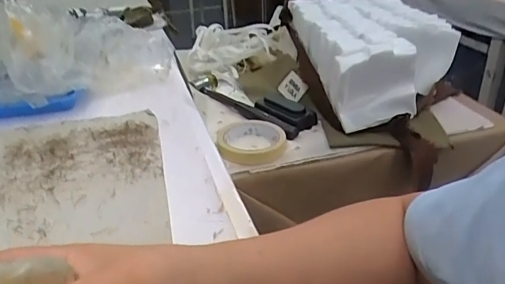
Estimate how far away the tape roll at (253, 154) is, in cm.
63.1
